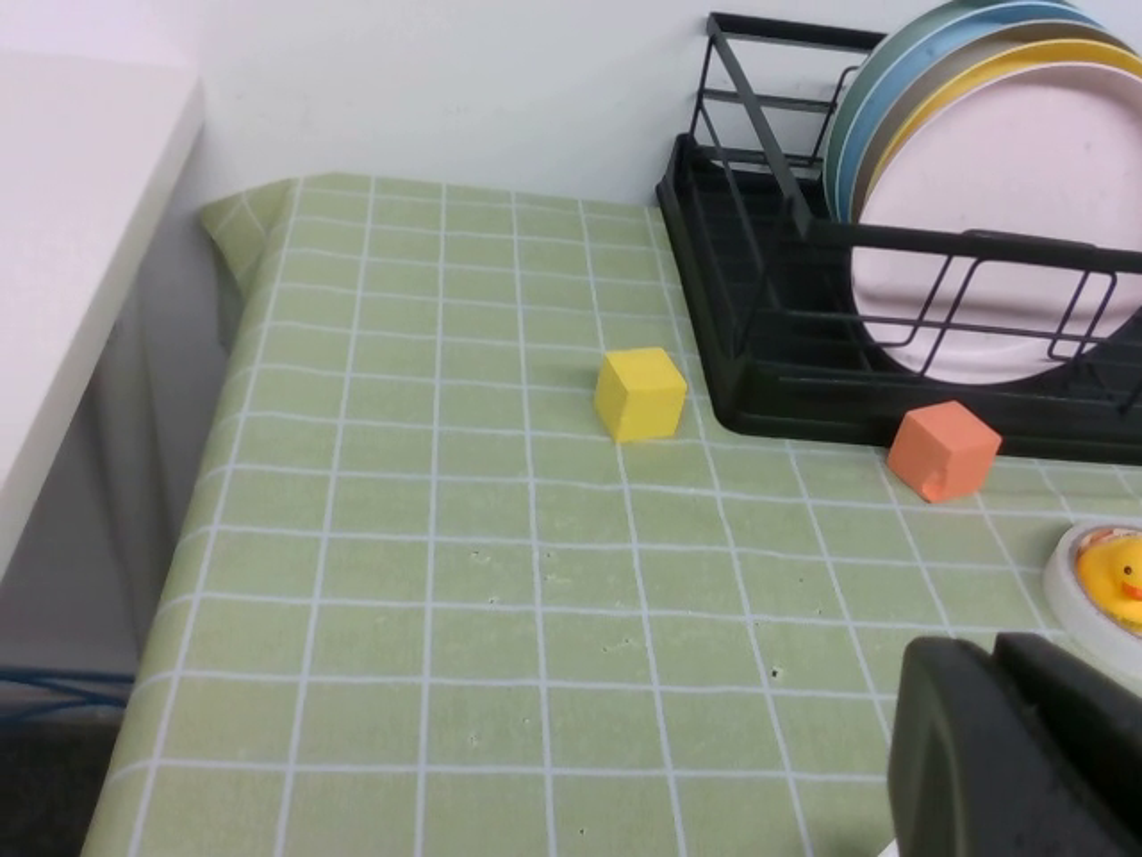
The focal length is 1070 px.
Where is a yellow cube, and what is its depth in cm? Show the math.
Position in the image: (639, 393)
Edge pixels: (635, 351), (645, 438)
Size in pixels = √((645 − 635)² + (438 − 351)²) = 88 px
True size ≈ 4.9 cm
Distance from the camera = focal length × true size ÷ size in pixels = 1070 × 4.9 ÷ 88 = 59.6 cm
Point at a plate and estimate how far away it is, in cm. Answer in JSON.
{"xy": [1037, 152], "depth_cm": 61.3}
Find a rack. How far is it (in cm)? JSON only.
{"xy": [794, 366], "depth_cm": 59.8}
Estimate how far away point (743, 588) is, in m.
0.52
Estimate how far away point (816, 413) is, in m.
0.61
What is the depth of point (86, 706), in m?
1.37
